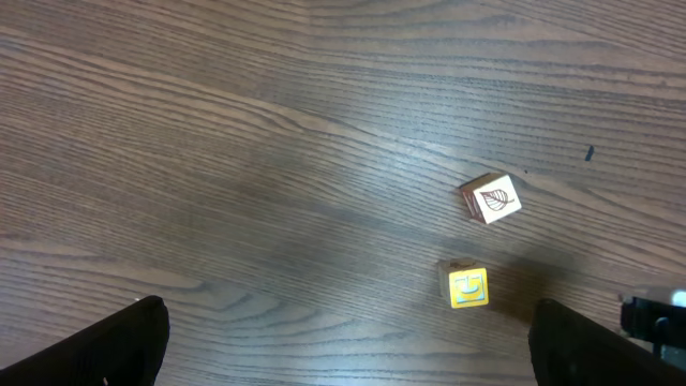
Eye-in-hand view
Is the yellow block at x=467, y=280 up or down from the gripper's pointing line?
down
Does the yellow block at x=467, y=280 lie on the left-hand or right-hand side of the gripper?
right
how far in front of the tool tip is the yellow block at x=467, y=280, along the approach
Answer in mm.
142
